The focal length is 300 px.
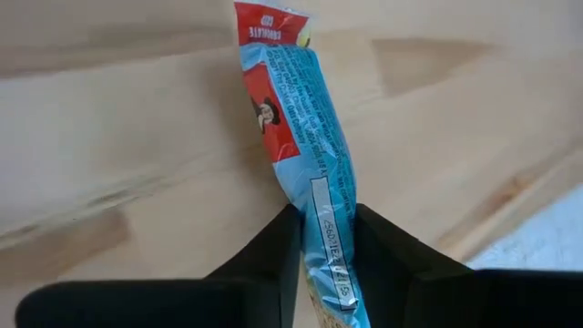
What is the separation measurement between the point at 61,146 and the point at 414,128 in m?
0.151

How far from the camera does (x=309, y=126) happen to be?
0.303 feet

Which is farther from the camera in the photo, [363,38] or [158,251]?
[363,38]

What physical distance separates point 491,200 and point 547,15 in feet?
0.565

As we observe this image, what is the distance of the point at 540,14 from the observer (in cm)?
23.2

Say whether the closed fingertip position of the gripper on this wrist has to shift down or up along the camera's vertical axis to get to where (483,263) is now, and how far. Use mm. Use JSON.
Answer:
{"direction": "down", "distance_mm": 43}

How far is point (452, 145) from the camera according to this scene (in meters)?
0.172

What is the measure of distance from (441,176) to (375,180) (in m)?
0.050

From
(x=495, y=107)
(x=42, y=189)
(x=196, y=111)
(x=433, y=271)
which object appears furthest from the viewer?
(x=495, y=107)

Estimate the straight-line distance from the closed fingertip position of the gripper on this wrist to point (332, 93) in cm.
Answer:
5.5

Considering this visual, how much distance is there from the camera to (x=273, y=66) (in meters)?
0.092

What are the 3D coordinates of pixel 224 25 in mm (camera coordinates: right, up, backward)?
(-26, 52, -108)

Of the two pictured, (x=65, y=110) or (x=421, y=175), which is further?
(x=421, y=175)

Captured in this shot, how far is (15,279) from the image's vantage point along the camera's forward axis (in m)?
0.080

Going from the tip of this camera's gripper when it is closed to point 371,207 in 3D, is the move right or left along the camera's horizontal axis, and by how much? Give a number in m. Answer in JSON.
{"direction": "right", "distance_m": 0.026}

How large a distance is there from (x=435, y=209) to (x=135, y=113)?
6.01 inches

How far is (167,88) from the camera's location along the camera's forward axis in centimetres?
9.9

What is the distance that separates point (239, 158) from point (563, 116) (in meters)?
0.286

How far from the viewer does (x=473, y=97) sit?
184 mm

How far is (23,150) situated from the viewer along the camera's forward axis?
0.266 feet

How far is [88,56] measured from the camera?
8.8 cm

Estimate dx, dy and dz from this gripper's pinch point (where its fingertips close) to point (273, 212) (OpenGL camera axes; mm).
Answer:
(-19, 0, -7)

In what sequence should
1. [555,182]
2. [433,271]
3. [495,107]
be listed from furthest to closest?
[555,182]
[495,107]
[433,271]

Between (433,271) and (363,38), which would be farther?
(363,38)

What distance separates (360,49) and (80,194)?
12.6 cm

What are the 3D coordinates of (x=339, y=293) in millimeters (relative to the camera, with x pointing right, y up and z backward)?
(14, -40, -91)

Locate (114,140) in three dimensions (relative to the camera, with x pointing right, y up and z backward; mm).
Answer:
(-57, 8, -91)
